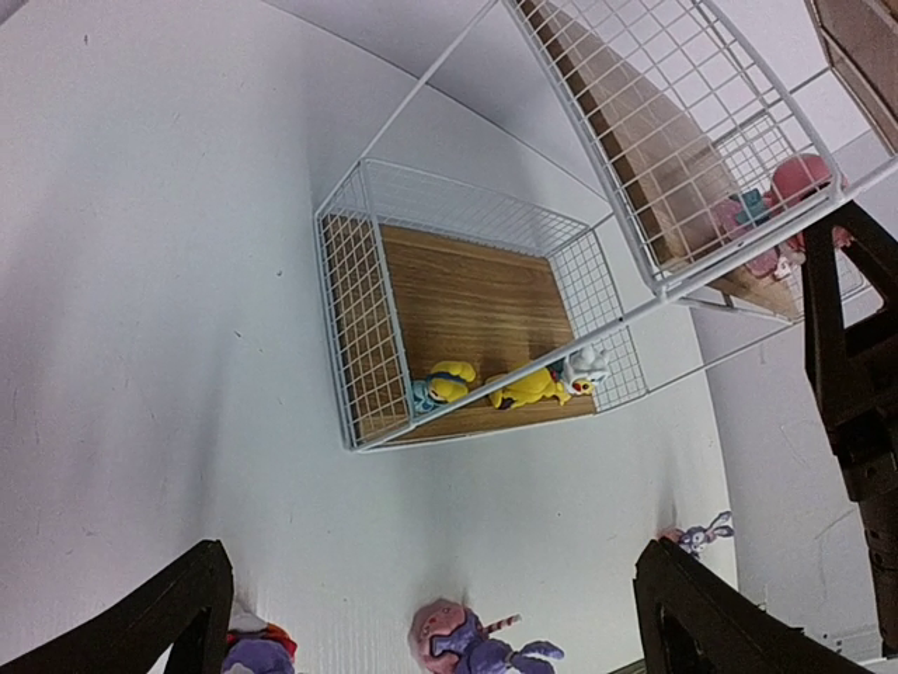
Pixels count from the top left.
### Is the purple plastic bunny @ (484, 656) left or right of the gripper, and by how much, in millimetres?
Maybe 33mm to the right.

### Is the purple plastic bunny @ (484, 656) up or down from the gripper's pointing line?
You'd move down.

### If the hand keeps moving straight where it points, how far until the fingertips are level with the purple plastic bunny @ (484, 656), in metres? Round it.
Close to 0.09m.

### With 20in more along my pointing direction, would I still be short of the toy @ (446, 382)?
no

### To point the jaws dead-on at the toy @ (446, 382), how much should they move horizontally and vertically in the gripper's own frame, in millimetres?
You'd move 7mm to the right and 85mm down.

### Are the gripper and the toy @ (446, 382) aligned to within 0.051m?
no

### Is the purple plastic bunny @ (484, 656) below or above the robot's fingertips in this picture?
The purple plastic bunny @ (484, 656) appears below the robot's fingertips in the picture.

